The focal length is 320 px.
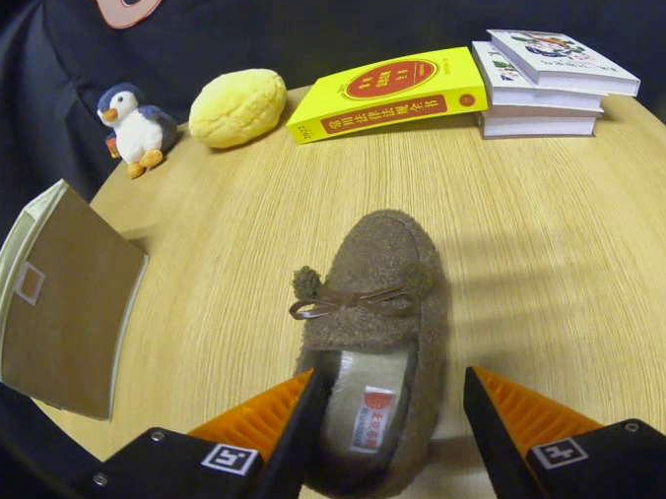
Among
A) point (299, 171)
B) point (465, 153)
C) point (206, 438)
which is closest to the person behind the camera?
point (206, 438)

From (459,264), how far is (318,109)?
1.004 feet

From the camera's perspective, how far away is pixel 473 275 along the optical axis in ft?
0.793

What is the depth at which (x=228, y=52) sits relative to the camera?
0.603m

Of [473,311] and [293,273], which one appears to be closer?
[473,311]

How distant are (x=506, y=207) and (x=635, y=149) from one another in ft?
0.785

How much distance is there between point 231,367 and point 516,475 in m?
0.249

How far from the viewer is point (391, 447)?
0.119 metres

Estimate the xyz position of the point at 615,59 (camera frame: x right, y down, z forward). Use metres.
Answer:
(0.544, -0.460, 0.346)

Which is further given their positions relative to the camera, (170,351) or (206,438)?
(170,351)

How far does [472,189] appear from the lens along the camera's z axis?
299 mm

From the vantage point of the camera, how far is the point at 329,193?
35.7 cm

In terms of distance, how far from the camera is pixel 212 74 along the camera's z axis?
66.6 cm

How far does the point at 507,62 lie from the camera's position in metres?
0.339

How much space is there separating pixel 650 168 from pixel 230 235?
1.715ft

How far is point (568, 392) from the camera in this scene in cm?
15.7

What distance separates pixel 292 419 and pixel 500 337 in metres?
0.167

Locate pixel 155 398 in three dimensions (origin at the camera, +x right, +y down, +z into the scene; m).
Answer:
(-0.190, 0.169, 0.260)

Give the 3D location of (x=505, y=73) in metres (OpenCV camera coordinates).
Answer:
(0.211, -0.267, 0.316)

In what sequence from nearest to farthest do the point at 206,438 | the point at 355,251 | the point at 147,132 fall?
the point at 206,438, the point at 355,251, the point at 147,132

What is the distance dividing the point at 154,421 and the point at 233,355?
134 millimetres

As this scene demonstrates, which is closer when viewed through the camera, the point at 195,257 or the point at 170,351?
the point at 170,351

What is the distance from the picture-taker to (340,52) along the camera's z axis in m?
0.562
